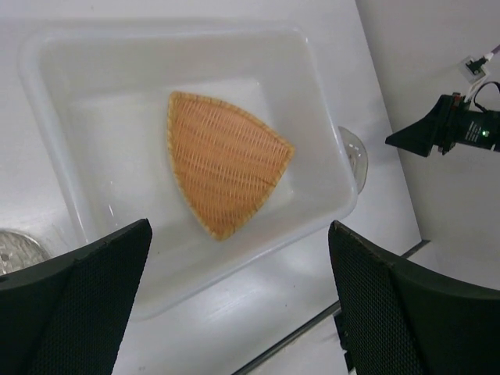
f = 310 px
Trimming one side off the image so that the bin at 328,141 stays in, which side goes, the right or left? left
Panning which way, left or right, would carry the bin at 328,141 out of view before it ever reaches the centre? left
